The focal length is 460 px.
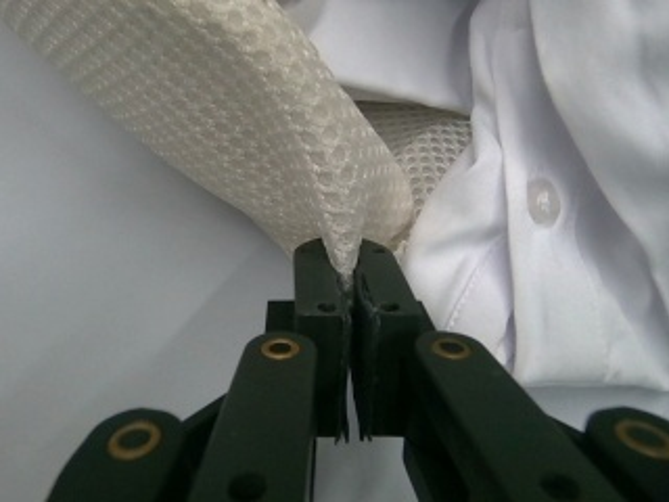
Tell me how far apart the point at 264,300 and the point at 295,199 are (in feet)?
0.108

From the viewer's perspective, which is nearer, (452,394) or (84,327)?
(452,394)

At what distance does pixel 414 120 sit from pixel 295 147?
74mm

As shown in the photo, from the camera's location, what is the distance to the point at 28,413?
9.8 cm

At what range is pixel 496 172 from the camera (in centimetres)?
13.0

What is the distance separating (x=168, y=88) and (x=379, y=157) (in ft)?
0.151

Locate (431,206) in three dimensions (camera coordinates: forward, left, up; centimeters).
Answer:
(12.6, -2.6, 1.2)

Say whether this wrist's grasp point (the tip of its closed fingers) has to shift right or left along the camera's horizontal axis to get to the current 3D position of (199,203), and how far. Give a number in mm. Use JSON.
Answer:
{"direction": "left", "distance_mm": 38}

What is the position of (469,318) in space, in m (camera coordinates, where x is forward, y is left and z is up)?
(0.107, -0.031, -0.016)

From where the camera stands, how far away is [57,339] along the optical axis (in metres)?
0.107

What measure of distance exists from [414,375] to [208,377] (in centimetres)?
5.6

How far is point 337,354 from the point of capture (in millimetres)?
79

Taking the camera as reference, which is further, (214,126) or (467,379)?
(214,126)

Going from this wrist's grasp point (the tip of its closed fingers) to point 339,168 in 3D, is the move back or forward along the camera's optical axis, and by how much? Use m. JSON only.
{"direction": "back", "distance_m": 0.025}

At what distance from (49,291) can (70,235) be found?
0.66 inches

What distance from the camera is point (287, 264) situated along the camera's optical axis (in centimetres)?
10.6

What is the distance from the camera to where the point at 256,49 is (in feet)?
0.254

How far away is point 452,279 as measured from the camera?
112 millimetres

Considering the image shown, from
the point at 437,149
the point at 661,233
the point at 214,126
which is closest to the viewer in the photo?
the point at 214,126

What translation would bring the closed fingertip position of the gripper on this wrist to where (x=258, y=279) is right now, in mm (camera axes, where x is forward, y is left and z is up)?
(4, 19, 0)

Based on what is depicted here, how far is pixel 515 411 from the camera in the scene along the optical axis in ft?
0.197

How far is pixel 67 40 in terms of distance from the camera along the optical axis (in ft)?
0.290

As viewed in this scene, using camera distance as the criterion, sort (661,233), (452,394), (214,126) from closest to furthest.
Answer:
1. (452,394)
2. (214,126)
3. (661,233)

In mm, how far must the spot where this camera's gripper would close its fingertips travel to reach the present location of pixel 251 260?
21

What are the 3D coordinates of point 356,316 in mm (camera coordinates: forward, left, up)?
(89, -4, -13)

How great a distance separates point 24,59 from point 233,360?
132 mm

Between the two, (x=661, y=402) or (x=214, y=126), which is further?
(x=661, y=402)
